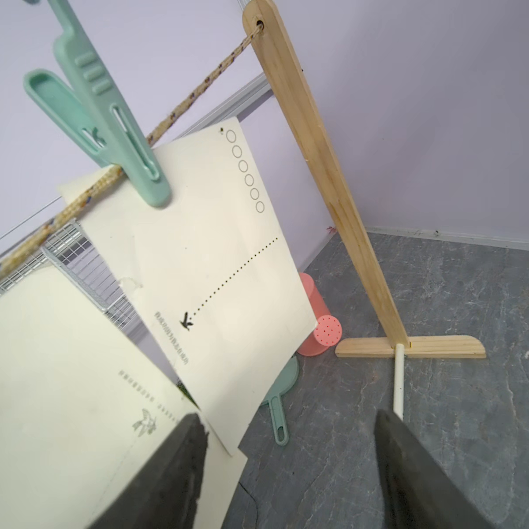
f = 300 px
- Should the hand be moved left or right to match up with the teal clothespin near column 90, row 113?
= left
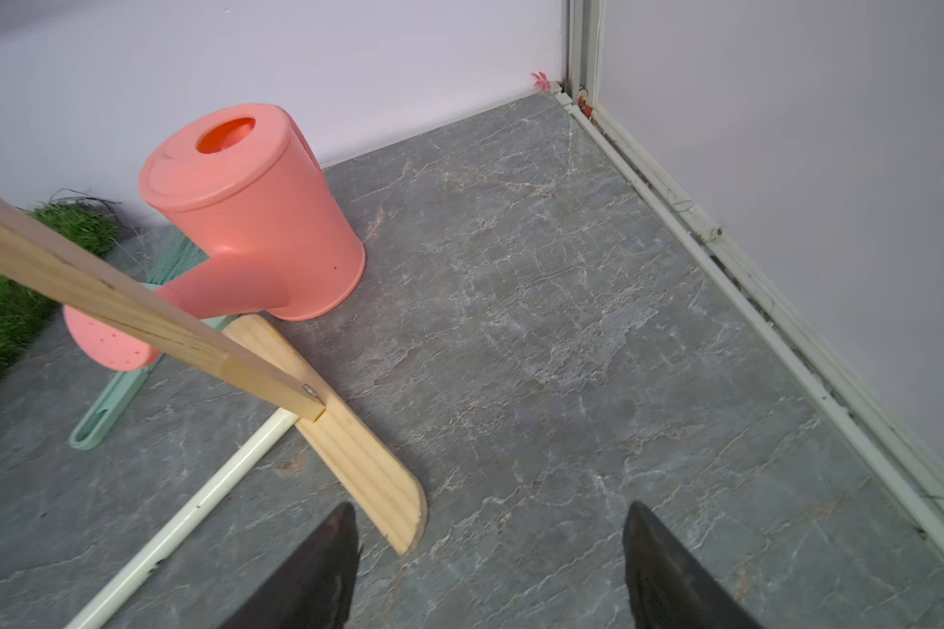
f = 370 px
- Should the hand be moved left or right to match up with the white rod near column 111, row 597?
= left
